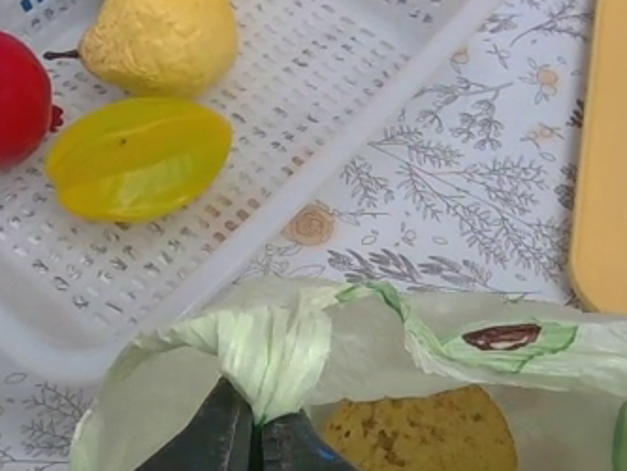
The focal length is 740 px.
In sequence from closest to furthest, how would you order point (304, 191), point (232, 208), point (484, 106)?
point (304, 191), point (232, 208), point (484, 106)

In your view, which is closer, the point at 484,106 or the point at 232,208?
the point at 232,208

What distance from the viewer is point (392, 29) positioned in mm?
485

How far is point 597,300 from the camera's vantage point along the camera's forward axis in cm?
39.8

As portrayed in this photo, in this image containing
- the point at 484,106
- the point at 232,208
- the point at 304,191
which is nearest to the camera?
the point at 304,191

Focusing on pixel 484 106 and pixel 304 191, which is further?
pixel 484 106

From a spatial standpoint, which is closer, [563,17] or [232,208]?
[232,208]

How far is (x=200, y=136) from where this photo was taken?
0.381 metres

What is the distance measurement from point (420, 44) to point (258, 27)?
0.103m

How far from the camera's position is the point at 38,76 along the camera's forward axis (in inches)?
15.13

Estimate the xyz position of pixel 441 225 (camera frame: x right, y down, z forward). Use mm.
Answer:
(71, -5, 420)

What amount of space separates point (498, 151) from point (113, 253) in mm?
230

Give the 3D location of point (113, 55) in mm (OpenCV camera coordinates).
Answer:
(-106, -94, 393)

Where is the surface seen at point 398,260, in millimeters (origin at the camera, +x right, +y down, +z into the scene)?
(46, 14, 407)

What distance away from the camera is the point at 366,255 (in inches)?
16.08

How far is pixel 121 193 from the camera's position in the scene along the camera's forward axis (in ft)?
1.197

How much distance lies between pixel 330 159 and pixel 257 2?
8.74 inches

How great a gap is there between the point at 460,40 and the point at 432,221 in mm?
108

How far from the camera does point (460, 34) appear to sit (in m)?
0.350

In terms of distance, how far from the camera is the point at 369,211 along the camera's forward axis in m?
0.422

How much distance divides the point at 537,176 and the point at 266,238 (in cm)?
21.3

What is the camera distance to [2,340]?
26.4 centimetres

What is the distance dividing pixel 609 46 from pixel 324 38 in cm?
17.9
